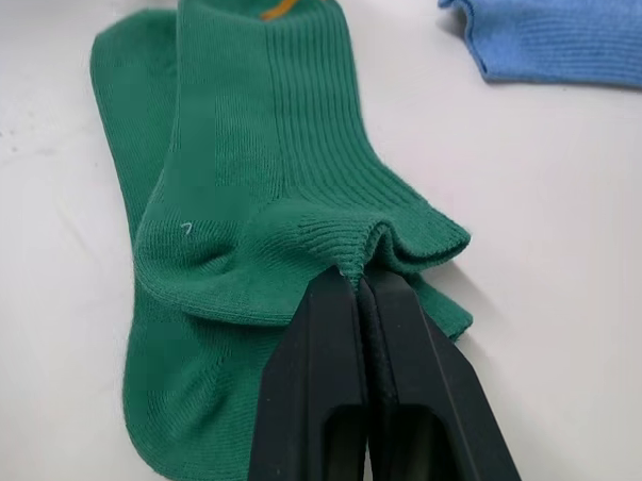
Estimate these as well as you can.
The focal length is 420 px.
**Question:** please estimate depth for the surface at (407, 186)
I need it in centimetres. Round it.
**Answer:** approx. 15 cm

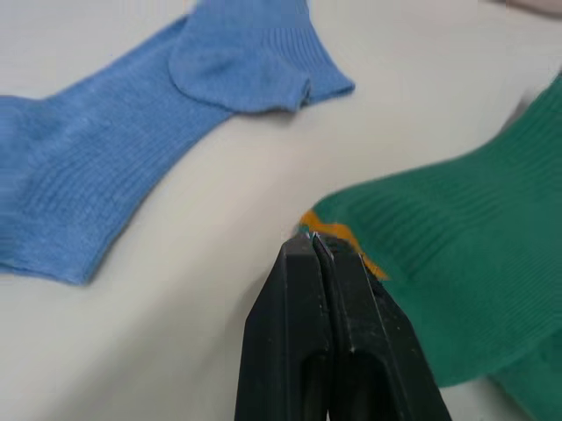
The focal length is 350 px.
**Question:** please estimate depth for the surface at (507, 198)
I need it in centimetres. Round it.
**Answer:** approx. 13 cm

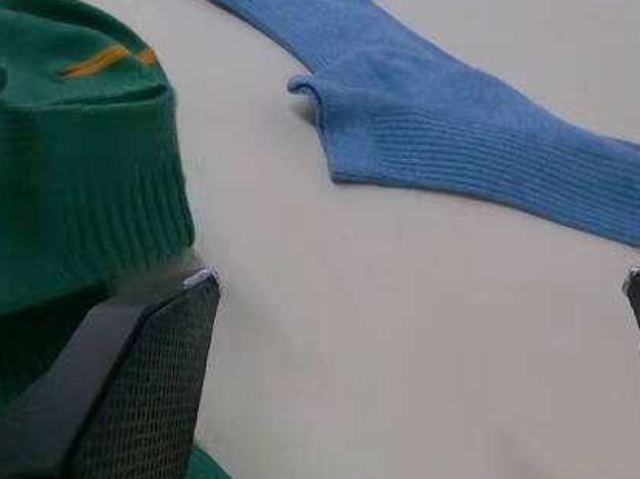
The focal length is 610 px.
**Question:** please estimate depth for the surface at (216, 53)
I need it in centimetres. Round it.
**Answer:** approx. 29 cm

